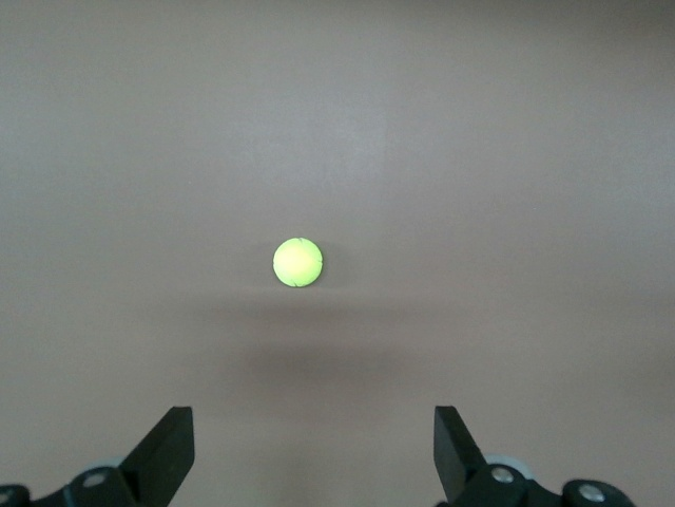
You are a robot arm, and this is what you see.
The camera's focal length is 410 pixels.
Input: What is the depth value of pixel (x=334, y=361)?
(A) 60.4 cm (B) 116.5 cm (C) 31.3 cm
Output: (A)
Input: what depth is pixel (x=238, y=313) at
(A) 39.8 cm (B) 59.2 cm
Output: (B)
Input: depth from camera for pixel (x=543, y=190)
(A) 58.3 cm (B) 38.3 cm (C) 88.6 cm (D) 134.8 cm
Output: (A)
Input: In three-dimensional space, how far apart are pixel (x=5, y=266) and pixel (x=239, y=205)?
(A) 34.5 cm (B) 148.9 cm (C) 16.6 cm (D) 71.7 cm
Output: (A)
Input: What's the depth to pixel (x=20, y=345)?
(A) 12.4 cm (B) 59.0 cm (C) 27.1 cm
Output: (B)
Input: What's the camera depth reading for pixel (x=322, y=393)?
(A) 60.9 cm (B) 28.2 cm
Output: (A)
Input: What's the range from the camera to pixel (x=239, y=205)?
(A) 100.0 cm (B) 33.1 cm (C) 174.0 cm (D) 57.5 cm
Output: (D)
